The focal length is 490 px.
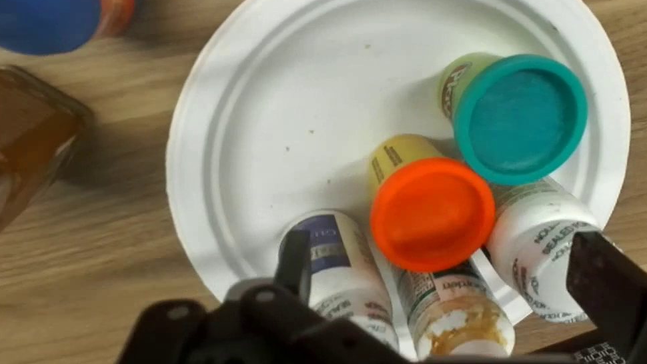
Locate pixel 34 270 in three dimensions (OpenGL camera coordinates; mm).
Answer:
(-147, -45, -258)

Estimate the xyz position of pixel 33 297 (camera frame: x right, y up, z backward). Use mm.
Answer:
(-151, -61, -265)

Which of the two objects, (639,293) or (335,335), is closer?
(335,335)

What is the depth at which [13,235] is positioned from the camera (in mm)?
249

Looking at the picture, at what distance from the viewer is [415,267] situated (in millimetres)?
206

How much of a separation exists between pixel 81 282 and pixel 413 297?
172 mm

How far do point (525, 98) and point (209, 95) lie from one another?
0.129 m

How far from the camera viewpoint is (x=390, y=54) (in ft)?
0.728

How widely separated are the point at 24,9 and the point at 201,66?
3.16 inches

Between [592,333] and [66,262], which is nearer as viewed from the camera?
[66,262]

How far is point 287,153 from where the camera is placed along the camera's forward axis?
23.9 centimetres

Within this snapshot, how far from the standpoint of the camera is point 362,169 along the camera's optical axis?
245mm

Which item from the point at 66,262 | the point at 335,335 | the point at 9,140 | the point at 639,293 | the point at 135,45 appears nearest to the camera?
the point at 335,335

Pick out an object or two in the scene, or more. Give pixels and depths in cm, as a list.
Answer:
- stained bottle (461, 324): 19.3 cm
- teal lid (520, 117): 18.6 cm
- orange-red lid (433, 214): 19.8 cm

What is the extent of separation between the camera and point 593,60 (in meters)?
0.216

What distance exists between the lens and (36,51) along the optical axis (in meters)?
0.147

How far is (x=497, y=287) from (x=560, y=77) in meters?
0.141

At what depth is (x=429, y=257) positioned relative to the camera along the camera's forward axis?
0.207 m
